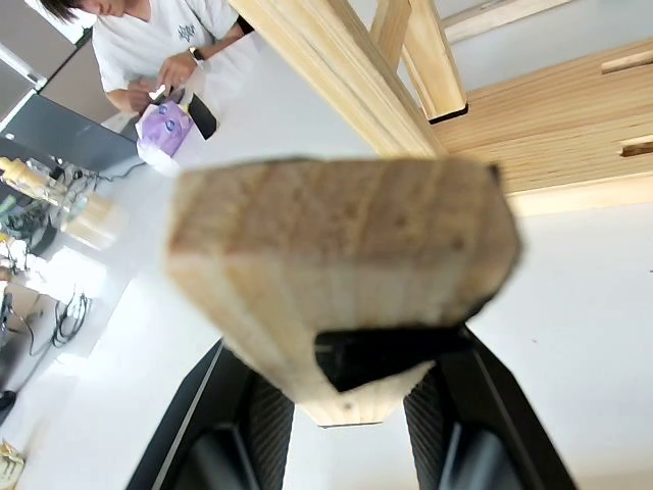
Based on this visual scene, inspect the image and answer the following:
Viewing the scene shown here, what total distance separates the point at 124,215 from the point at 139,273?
256 millimetres

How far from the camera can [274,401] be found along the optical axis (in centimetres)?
6.9

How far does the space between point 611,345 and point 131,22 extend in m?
1.317

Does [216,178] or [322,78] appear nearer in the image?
[216,178]

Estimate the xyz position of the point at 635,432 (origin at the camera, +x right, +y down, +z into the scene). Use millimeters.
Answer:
(152, 85, 153)

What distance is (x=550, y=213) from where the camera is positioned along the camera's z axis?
0.759 feet

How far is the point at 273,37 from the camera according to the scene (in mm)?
143

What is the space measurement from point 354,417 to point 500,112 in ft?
0.969

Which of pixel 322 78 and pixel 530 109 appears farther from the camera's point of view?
pixel 530 109

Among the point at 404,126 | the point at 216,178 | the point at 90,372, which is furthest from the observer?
the point at 90,372

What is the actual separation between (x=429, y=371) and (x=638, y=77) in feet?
0.997

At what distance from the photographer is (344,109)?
180 mm

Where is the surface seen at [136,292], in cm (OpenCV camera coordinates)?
(-32.6, 4.4, 50.5)

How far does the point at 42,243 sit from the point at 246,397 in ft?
4.035

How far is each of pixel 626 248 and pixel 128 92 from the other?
132.9 centimetres

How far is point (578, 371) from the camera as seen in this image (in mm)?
179

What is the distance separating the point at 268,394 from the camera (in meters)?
0.065

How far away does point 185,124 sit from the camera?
712 mm

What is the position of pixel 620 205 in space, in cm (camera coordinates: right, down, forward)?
(19.4, -4.1, 21.0)

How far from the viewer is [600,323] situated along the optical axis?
0.184 m

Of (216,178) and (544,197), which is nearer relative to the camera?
(216,178)

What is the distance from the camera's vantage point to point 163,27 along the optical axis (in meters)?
0.936

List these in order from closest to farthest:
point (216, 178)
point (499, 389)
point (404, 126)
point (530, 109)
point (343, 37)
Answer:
1. point (216, 178)
2. point (499, 389)
3. point (343, 37)
4. point (404, 126)
5. point (530, 109)
